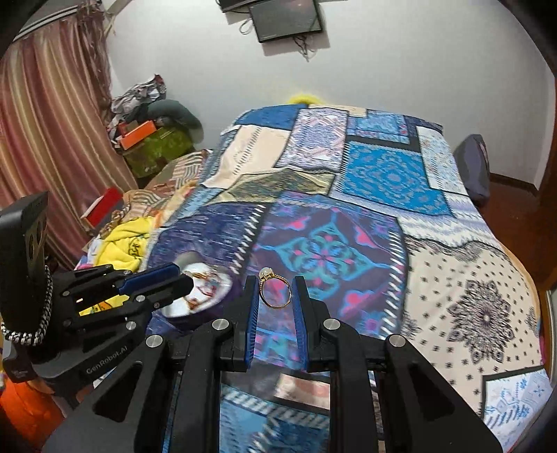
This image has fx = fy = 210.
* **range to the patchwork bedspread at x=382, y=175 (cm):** 45.1
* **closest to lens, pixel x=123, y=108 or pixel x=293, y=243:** pixel x=293, y=243
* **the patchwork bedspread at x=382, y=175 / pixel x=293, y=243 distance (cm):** 33.0
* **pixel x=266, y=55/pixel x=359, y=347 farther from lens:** pixel x=266, y=55
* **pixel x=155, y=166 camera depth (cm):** 142.8
